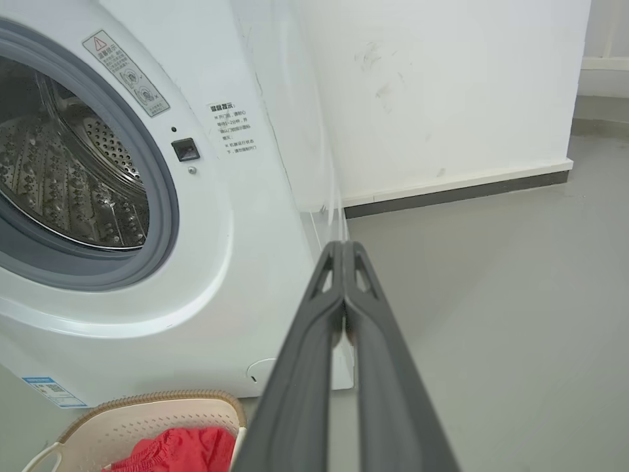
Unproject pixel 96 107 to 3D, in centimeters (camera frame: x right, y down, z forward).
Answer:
(-21.5, -12.8, 33.0)

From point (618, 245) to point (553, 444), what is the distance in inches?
20.86

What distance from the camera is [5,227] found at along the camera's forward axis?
1.621 ft

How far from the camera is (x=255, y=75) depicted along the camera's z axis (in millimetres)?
288

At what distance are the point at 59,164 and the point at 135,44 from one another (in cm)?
56.9

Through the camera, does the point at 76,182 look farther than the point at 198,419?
Yes

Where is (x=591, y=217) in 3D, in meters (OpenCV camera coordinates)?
(0.734, -0.048, 0.791)

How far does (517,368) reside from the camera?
544 mm

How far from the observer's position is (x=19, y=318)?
516mm

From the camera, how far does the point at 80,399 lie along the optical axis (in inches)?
25.59

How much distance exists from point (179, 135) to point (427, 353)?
0.56 metres

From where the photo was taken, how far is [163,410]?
52.2 cm

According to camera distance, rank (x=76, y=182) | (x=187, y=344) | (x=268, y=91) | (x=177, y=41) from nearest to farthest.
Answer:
(x=177, y=41) < (x=268, y=91) < (x=187, y=344) < (x=76, y=182)

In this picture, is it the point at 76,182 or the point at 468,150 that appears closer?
the point at 76,182

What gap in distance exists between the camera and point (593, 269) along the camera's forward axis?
2.180ft

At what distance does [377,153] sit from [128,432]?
85.8cm

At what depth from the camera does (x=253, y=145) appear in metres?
0.32

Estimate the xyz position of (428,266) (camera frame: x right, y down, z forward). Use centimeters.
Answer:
(29.1, 7.7, 81.1)

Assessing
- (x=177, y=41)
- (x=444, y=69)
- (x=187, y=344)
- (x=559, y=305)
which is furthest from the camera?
(x=444, y=69)

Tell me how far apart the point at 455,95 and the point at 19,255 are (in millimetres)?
965

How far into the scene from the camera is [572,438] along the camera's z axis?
1.435ft

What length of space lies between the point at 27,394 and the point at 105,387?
0.37 metres
